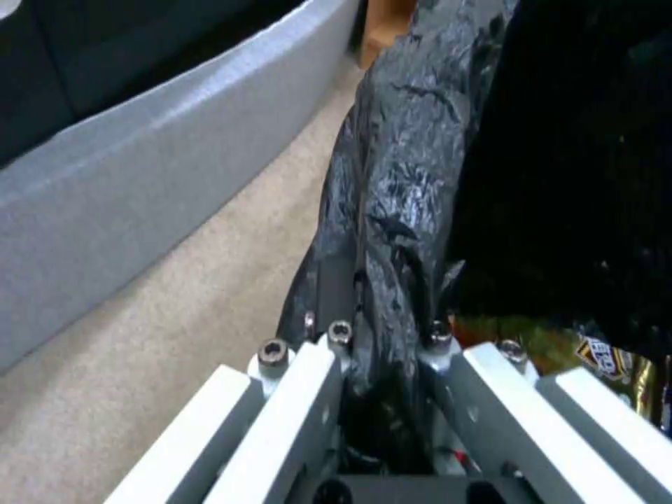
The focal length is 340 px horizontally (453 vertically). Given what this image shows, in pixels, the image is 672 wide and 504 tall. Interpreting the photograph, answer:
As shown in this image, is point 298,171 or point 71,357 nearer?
point 71,357

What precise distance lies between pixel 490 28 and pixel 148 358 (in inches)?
18.47

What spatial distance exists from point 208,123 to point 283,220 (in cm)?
17.6

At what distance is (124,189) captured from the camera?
16.39 inches

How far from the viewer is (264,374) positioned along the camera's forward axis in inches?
3.67

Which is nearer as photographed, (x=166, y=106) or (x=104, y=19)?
(x=104, y=19)

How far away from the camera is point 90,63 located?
355mm

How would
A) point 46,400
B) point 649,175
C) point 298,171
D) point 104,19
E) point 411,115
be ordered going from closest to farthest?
1. point 411,115
2. point 649,175
3. point 104,19
4. point 46,400
5. point 298,171

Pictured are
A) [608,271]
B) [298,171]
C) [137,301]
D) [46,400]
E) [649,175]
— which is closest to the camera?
[649,175]

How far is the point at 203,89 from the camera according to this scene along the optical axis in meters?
0.458

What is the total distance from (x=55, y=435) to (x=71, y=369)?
0.199 feet

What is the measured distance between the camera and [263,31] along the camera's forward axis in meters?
0.547

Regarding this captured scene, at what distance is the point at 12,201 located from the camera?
0.328 metres

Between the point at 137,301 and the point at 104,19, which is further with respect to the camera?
the point at 137,301

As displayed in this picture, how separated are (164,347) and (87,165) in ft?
0.628

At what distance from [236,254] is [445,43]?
0.476 metres

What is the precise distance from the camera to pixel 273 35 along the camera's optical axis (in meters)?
0.555

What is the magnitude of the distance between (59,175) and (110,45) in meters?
0.117

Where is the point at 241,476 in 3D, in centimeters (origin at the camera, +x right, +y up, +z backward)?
(-1.7, -3.1, -6.2)

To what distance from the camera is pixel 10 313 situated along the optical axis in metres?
0.373

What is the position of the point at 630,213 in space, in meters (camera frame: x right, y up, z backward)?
(0.166, 0.017, -0.192)

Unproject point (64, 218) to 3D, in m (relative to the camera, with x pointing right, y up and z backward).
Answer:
(-0.302, 0.028, -0.373)

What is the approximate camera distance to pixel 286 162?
67.5 centimetres
